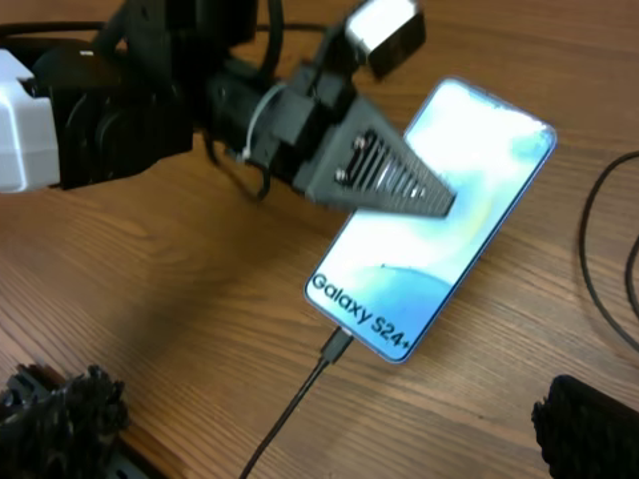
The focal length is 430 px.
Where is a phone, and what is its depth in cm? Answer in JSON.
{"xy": [397, 264], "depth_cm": 25.8}
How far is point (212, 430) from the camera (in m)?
0.429
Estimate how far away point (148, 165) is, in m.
0.246
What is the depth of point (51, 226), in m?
0.581
